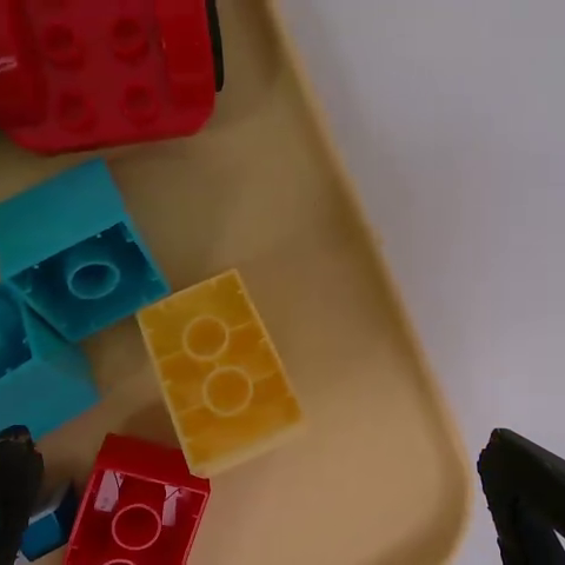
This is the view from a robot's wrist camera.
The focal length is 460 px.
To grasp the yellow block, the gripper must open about three centimetres.
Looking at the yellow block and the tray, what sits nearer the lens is the yellow block.
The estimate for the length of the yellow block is five centimetres.
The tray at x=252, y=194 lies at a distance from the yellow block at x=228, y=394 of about six centimetres.
